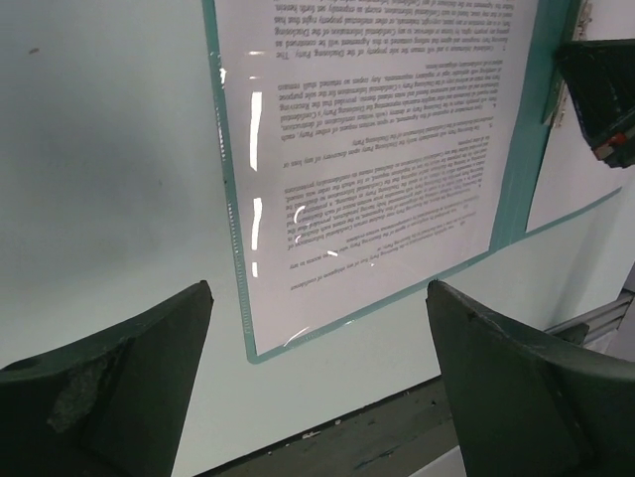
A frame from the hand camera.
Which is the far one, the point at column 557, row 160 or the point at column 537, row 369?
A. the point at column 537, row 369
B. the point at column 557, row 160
B
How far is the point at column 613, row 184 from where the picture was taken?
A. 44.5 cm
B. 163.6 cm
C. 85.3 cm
A
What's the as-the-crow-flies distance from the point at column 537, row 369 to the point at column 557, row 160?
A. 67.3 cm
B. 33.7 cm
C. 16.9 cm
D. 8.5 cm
B
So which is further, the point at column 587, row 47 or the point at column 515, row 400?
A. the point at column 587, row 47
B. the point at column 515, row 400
A
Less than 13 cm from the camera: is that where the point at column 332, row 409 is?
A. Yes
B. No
B
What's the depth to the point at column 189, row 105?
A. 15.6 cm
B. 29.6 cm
A
